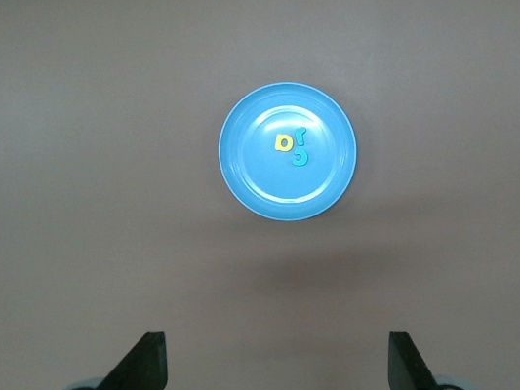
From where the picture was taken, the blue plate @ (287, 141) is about 56.0 centimeters away.
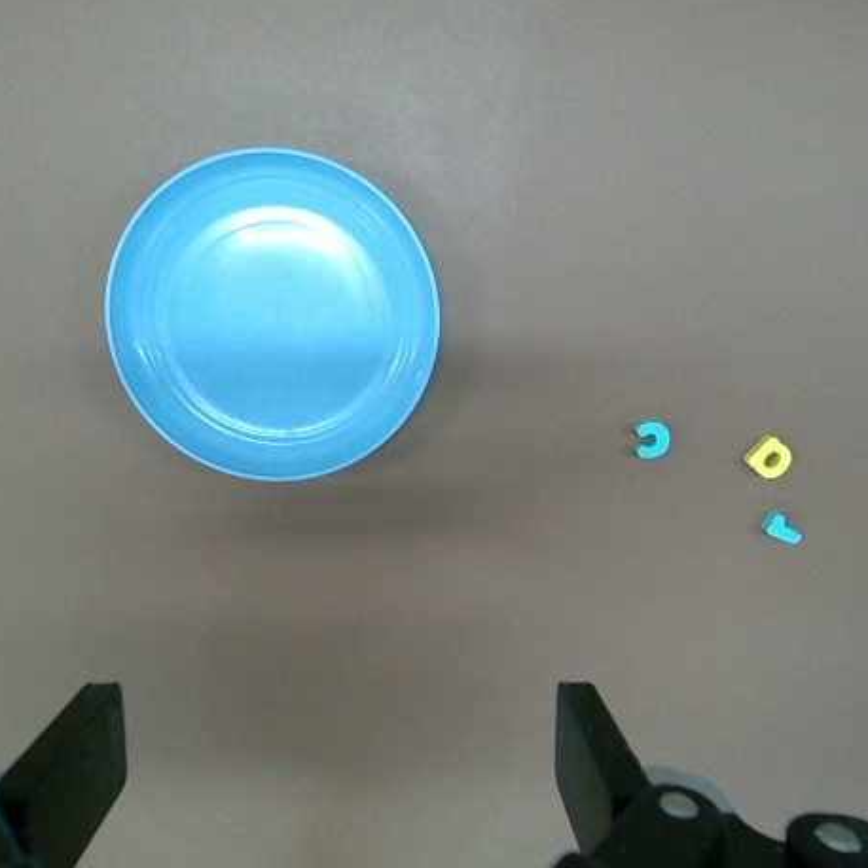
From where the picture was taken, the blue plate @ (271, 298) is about 45.5 centimeters away.
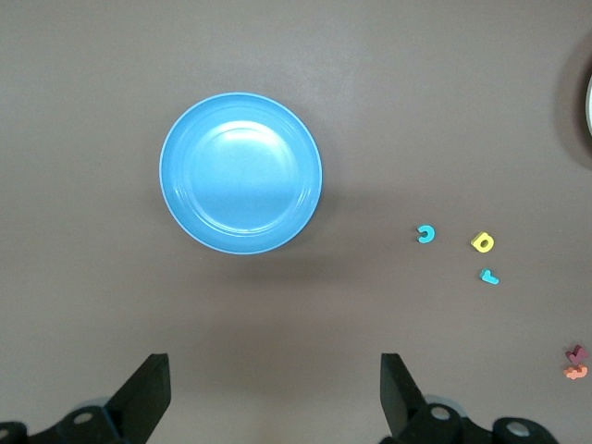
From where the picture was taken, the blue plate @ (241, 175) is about 45.9 centimeters away.
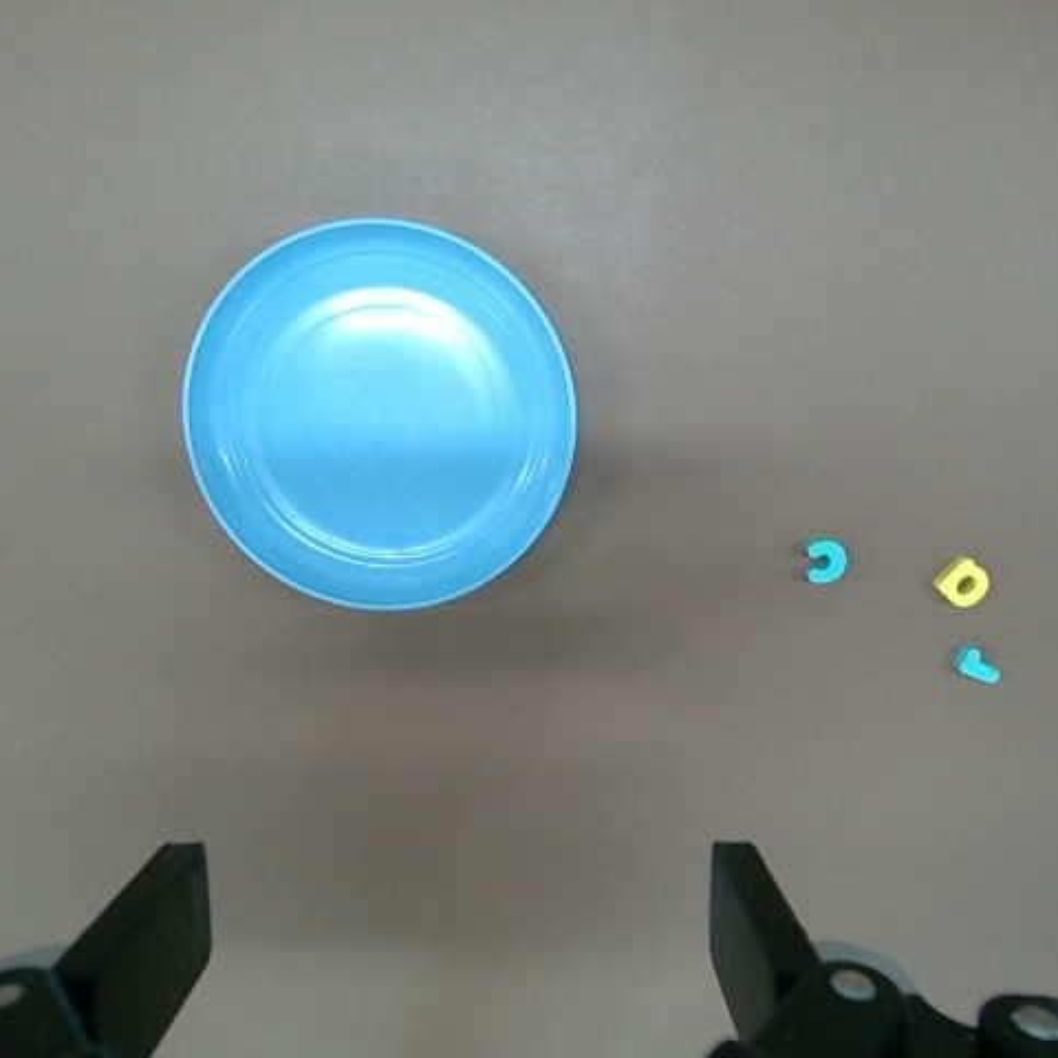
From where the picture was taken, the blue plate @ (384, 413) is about 45.3 centimeters away.
